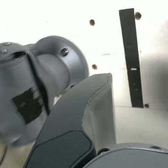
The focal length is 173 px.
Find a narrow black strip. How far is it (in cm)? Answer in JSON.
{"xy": [131, 57], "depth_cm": 24.4}
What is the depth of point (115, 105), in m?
0.299
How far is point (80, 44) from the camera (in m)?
0.262
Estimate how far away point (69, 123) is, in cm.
7.7
